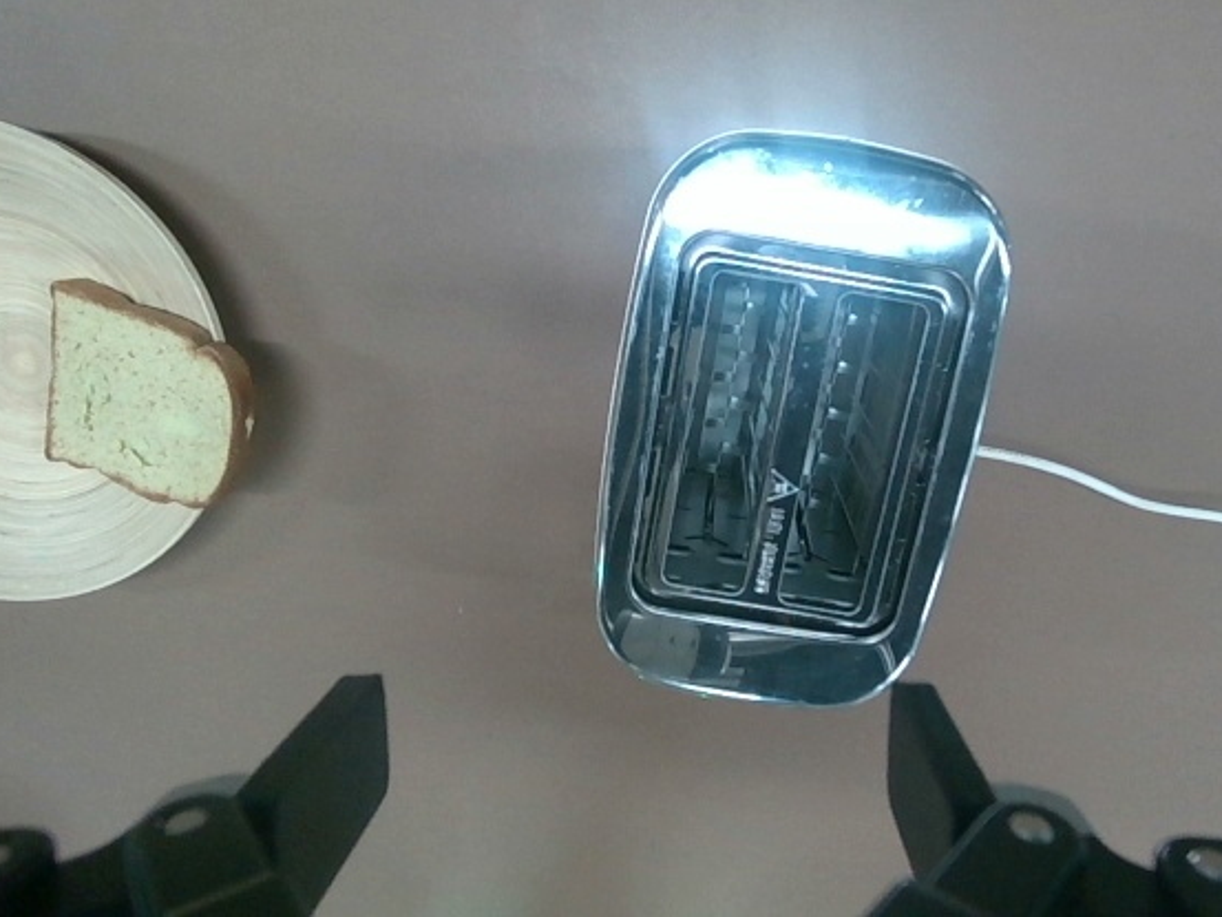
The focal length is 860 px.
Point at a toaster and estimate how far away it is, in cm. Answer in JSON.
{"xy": [805, 443], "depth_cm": 36.1}
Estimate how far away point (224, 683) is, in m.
0.60
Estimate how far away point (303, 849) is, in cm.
12.1
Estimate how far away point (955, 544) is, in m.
0.56
